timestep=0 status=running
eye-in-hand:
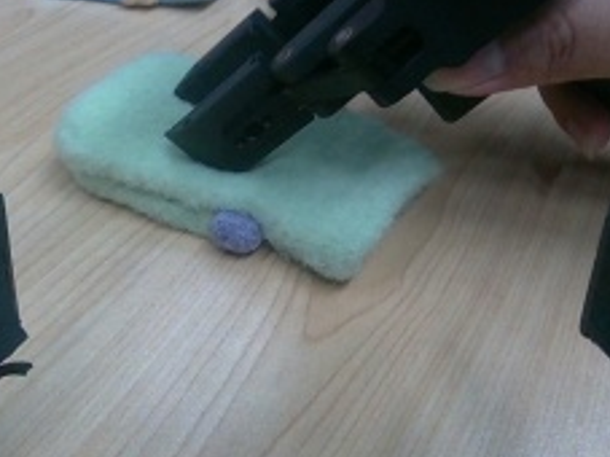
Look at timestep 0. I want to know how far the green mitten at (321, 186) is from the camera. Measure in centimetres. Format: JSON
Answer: {"answer_cm": 17.3}
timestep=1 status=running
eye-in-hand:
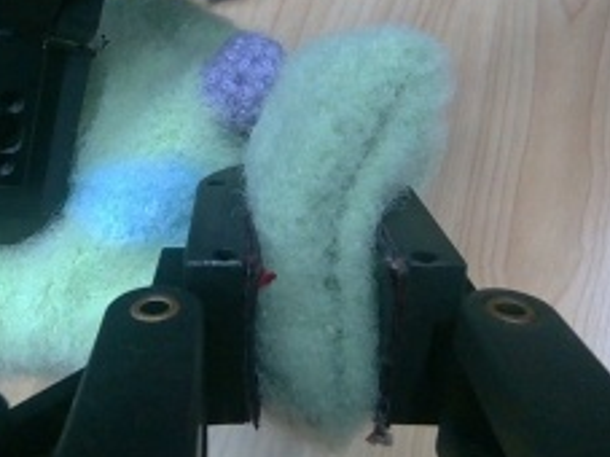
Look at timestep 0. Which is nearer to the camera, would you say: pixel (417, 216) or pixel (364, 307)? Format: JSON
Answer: {"answer": "pixel (364, 307)"}
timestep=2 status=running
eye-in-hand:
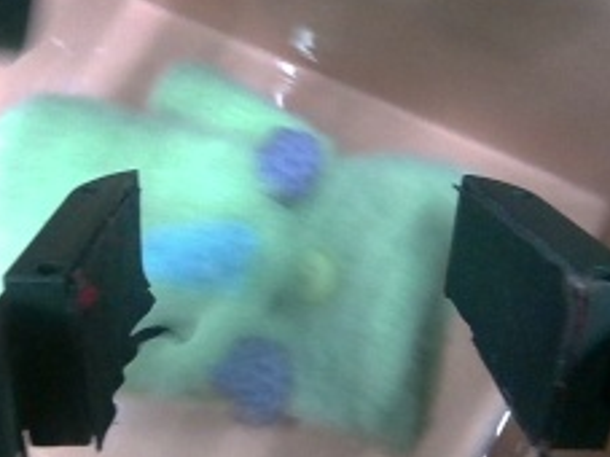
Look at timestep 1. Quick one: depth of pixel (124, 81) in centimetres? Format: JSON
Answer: {"answer_cm": 11.6}
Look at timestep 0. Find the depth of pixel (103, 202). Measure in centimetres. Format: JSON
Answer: {"answer_cm": 18.5}
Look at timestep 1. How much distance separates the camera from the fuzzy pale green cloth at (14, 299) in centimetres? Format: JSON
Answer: {"answer_cm": 10.1}
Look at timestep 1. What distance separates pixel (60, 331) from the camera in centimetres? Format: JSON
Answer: {"answer_cm": 10.0}
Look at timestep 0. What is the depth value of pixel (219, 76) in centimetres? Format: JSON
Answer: {"answer_cm": 18.7}
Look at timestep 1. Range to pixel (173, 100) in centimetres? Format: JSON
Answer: {"answer_cm": 11.5}
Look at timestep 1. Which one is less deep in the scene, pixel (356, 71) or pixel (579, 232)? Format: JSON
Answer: {"answer": "pixel (356, 71)"}
